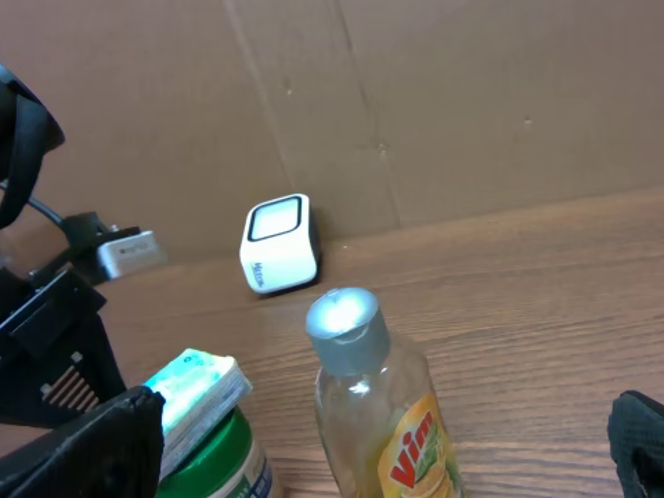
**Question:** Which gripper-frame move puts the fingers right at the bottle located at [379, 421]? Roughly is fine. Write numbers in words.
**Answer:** left seven millimetres / down seventy-two millimetres / forward sixty-seven millimetres

